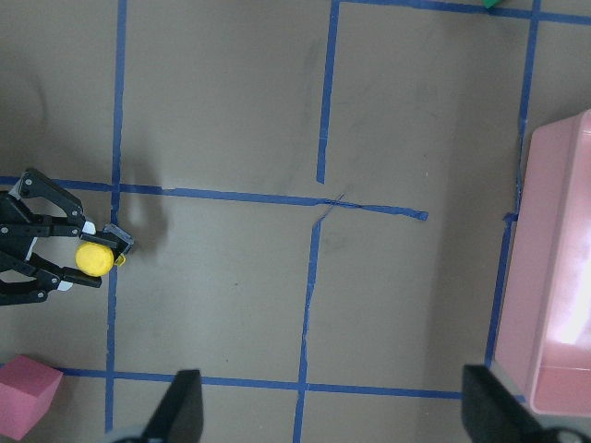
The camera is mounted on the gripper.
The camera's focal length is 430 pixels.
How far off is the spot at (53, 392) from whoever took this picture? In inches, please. About 20.9 in
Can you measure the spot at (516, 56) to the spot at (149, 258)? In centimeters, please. About 50.4 cm
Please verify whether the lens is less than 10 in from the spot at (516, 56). No
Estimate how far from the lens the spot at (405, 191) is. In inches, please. About 20.6 in
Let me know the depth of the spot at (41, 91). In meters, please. About 0.498 m
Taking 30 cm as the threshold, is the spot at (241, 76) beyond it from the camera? Yes
